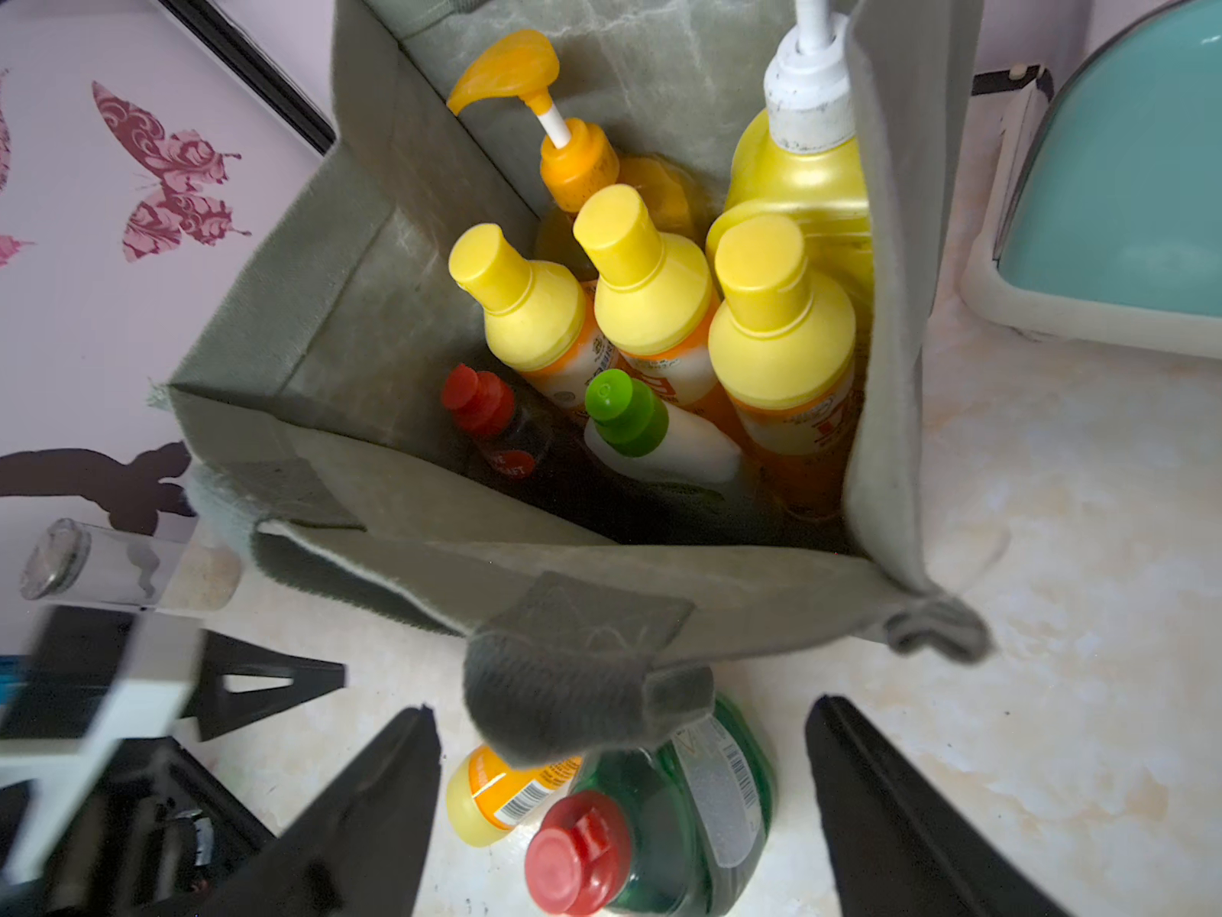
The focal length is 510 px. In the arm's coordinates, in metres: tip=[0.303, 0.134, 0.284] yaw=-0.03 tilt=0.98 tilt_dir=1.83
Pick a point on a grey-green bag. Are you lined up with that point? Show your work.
Grey-green bag: at (329, 482)
Spot straight below the gripper: (627, 734)
Offset right in the image ≈ -0.107 m
Offset up in the image ≈ 0.065 m
Image right, in the arm's axes = (cos(yaw), sin(yaw)) = (cos(-0.03), sin(-0.03)) = (1.000, -0.030)
Image up, in the arm's axes = (-sin(yaw), cos(yaw)) = (0.030, 1.000)
Move = offset right * image right + offset up * image up = -0.107 * (1.000, -0.030) + 0.065 * (0.030, 1.000) = (-0.105, 0.068) m
Goal = tip + move = (0.303, 0.134) + (-0.105, 0.068) = (0.198, 0.202) m
Length of the move = sqrt((-0.105)^2 + 0.068^2) = 0.125 m
Lined up (within 0.02 m)? 0.125 >= 0.02, so no
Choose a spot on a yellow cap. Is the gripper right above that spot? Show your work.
Yellow cap: at (532, 297)
Spot straight below the gripper: (627, 734)
Offset right in the image ≈ -0.072 m
Offset up in the image ≈ 0.164 m
Image right, in the arm's axes = (cos(yaw), sin(yaw)) = (cos(-0.03), sin(-0.03)) = (1.000, -0.030)
Image up, in the arm's axes = (-sin(yaw), cos(yaw)) = (0.030, 1.000)
Move = offset right * image right + offset up * image up = -0.072 * (1.000, -0.030) + 0.164 * (0.030, 1.000) = (-0.067, 0.166) m
Goal = tip + move = (0.303, 0.134) + (-0.067, 0.166) = (0.236, 0.300) m
Length of the move = sqrt((-0.067)^2 + 0.166^2) = 0.179 m
Lined up (within 0.02 m)? 0.179 >= 0.02, so no
